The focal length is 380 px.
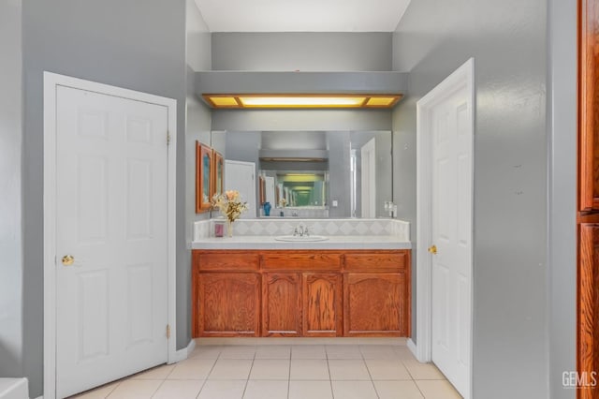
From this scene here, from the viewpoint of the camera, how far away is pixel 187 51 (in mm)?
3072

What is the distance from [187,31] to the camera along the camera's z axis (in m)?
3.04

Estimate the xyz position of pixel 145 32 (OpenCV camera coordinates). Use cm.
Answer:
(-113, -123, 280)

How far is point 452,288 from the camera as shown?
8.34ft

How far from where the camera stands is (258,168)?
13.0ft

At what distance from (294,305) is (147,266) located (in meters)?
1.24

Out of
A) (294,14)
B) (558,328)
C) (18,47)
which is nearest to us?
(558,328)

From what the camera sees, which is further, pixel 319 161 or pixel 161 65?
pixel 319 161

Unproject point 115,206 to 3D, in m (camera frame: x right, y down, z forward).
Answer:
(-1.28, 0.05, 2.65)

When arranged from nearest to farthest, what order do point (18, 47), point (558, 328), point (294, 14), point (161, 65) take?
point (558, 328) < point (18, 47) < point (161, 65) < point (294, 14)

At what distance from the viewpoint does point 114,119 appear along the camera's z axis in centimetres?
263

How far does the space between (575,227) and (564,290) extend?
0.23 meters

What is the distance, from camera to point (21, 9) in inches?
86.3

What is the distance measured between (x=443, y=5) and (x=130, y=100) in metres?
2.24

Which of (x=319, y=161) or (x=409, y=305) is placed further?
(x=319, y=161)

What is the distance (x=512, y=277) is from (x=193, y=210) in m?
2.47

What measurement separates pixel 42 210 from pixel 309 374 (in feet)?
6.87

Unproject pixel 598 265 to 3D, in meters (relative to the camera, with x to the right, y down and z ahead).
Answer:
(1.02, 0.23, 1.30)

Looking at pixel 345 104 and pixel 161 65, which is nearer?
pixel 161 65

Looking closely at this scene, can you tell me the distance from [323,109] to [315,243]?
1483 millimetres

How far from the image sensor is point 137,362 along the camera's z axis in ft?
9.07

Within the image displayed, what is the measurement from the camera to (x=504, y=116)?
68.6 inches

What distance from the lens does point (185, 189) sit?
3.04 m
